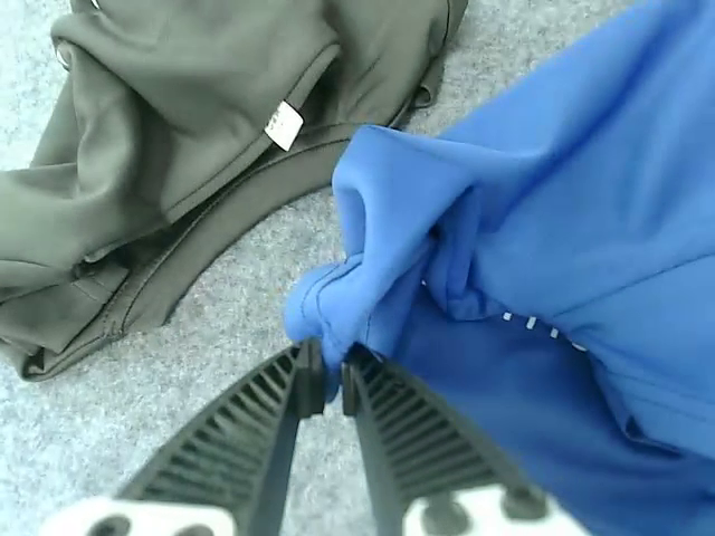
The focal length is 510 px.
**Where along the depth axis is the dark olive shirt near (169,134), counting from the camera (millimetres)? No need to be exact.**
That's 192 mm.

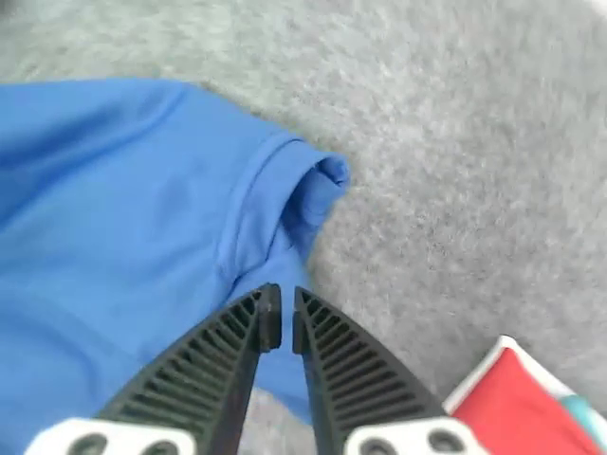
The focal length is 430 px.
**Where along the depth axis is the spot at pixel (482,166), counting from the camera (millimetres)? No need to be exact.**
That's 243 mm.

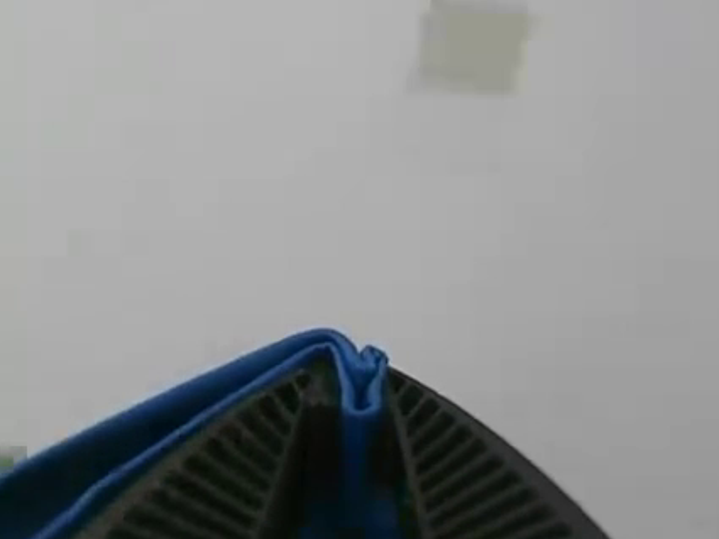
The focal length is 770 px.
**Where along the depth axis is the spot at pixel (31,426), counting from the camera (millimetres)? No need to be exact.**
That's 601 mm.

